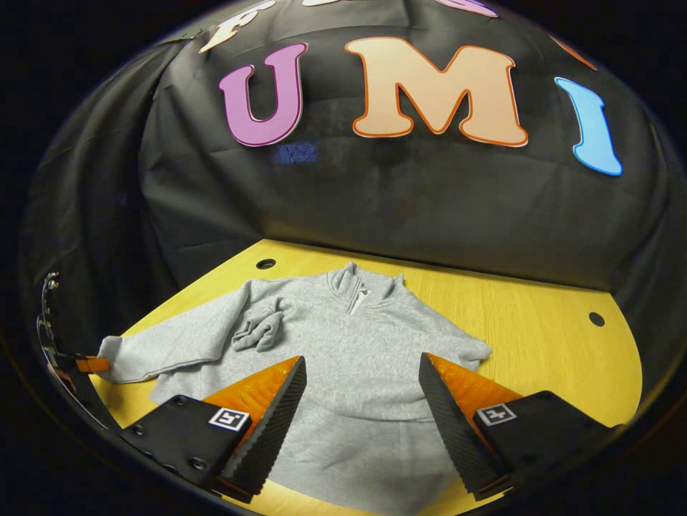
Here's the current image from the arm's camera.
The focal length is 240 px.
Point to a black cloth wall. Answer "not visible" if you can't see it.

x=403, y=207

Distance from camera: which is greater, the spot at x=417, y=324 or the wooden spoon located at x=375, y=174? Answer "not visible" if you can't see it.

not visible

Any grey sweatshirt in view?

yes

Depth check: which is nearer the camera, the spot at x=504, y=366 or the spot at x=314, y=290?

spot at x=504, y=366

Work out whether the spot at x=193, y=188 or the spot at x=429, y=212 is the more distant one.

spot at x=193, y=188

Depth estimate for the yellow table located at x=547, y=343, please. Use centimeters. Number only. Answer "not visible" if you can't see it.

25.2

